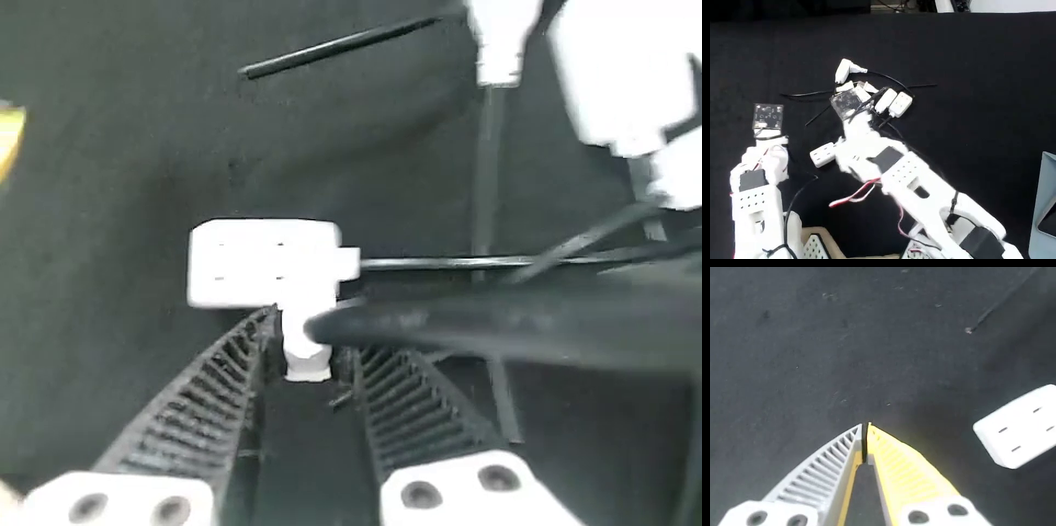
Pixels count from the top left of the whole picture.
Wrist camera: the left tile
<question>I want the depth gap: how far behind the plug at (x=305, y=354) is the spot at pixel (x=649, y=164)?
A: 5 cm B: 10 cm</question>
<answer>A</answer>
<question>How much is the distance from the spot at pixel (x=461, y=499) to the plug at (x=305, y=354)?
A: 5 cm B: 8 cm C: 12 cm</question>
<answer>A</answer>
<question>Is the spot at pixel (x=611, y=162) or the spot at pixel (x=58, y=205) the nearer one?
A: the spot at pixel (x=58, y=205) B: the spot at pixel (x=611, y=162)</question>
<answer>B</answer>
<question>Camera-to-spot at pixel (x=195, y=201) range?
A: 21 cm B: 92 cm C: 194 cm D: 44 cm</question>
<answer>A</answer>
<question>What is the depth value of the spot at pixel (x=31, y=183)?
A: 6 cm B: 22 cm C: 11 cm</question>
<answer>B</answer>
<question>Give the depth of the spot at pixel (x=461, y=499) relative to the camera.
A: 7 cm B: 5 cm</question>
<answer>A</answer>
